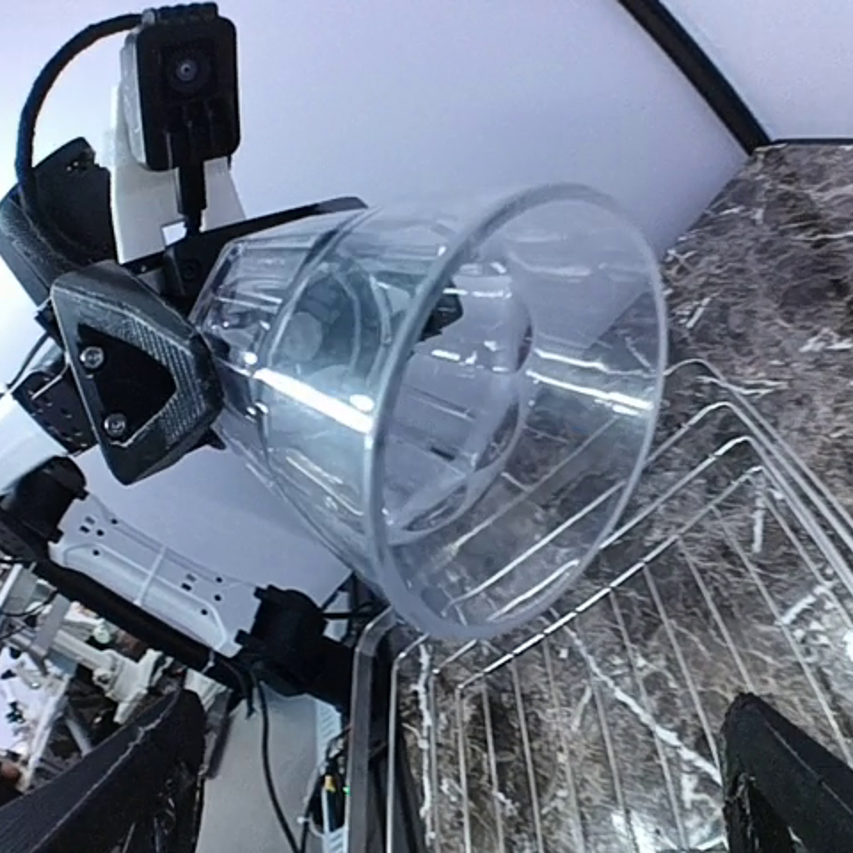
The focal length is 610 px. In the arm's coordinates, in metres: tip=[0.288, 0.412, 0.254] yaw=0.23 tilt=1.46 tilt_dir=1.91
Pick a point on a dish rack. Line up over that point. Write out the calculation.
Dish rack: pixel (555, 736)
Where the gripper would land: below the picture
Gap right in the picture ≈ -0.161 m
Gap up in the picture ≈ 0.143 m
Picture right, in the arm's axes = (cos(yaw), sin(yaw)) = (cos(0.23), sin(0.23)) = (0.974, 0.228)
Picture up, in the arm's axes = (-sin(yaw), cos(yaw)) = (-0.228, 0.974)
Move = gap right × picture right + gap up × picture up = -0.161 × (0.974, 0.228) + 0.143 × (-0.228, 0.974) = (-0.189, 0.103) m
New position = tip + move = (0.288, 0.412) + (-0.189, 0.103) = (0.099, 0.515) m
Distance to move = √((-0.189)² + 0.103²) = 0.215 m
Lined up before the move (within 0.02 m)? 0.215 ≥ 0.02, so no
